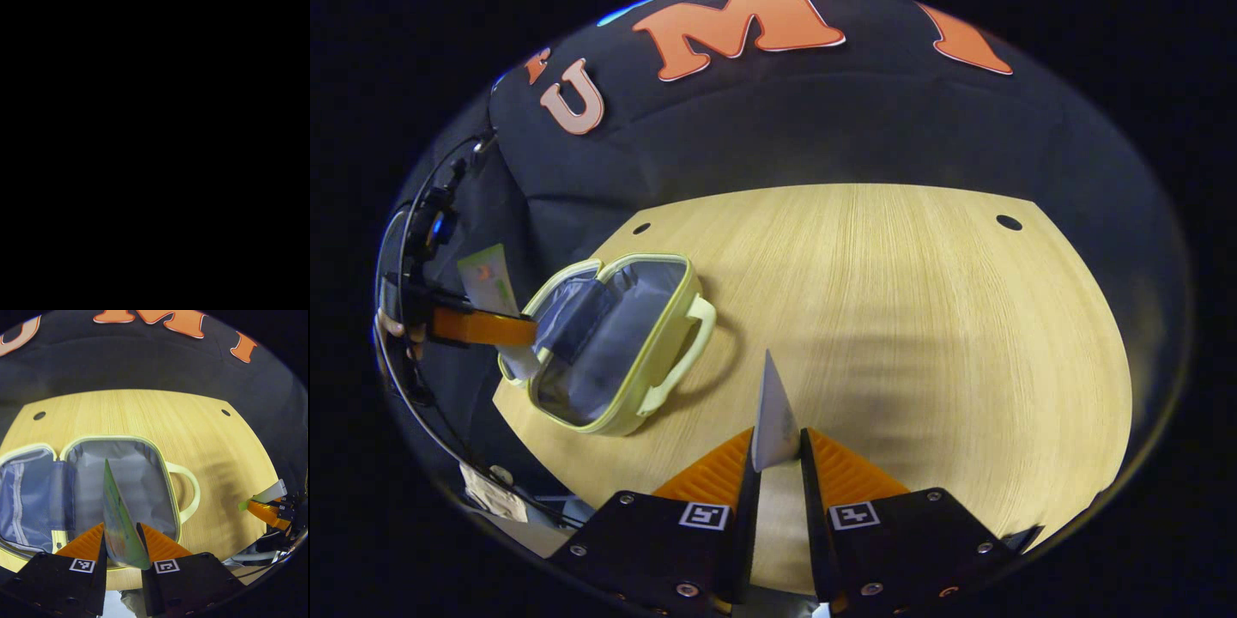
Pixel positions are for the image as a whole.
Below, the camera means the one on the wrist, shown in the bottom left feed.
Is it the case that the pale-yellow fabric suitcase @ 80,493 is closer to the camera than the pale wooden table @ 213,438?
yes
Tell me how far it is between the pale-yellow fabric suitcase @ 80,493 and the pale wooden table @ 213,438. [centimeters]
47.2 centimeters
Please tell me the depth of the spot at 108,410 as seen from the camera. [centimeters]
42.3 centimeters
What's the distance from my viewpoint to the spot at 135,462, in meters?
0.331 meters
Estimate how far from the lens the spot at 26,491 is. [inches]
7.8 inches
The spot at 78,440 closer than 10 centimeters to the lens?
no
